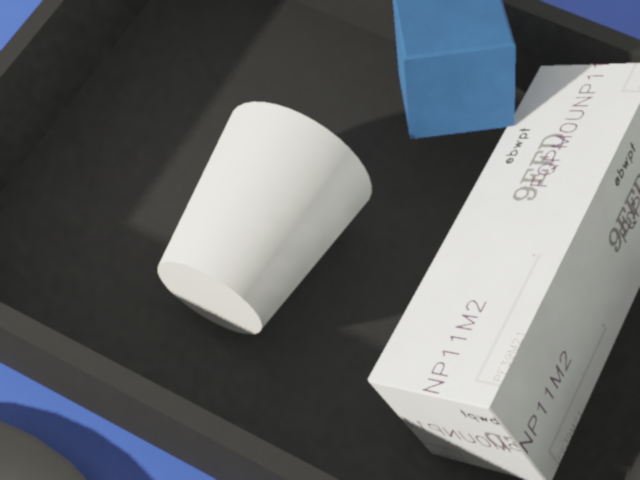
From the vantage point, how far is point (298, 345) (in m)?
0.602

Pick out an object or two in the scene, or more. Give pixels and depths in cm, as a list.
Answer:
- cup [262,215]: 55.1 cm

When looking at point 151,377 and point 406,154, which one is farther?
point 406,154

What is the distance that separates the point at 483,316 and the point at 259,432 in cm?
13.9

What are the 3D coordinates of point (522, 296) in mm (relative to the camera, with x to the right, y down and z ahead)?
(93, 26, 514)

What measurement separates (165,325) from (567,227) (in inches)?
8.76

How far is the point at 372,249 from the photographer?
62.8 centimetres

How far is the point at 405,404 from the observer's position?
531 millimetres

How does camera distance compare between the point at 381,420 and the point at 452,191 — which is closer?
the point at 381,420

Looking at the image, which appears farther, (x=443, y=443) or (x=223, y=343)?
(x=223, y=343)

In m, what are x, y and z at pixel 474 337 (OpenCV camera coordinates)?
(0.071, 0.045, 0.513)

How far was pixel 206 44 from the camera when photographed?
69.8 cm

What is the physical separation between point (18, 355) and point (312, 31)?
0.276 meters

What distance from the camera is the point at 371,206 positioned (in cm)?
64.1

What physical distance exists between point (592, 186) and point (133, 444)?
10.47 inches

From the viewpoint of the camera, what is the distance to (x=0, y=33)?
27.91 inches

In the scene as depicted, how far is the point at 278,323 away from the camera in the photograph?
1.995ft

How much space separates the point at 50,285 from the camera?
62.1cm
